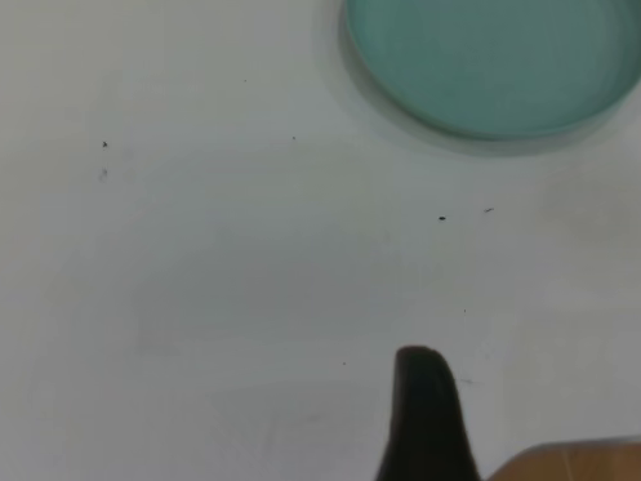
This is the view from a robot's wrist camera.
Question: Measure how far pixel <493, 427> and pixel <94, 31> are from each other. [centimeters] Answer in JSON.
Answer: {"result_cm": 34.9}

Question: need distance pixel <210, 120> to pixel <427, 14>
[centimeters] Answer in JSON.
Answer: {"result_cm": 16.3}

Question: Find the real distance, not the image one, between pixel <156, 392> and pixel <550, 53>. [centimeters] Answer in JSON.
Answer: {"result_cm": 32.5}

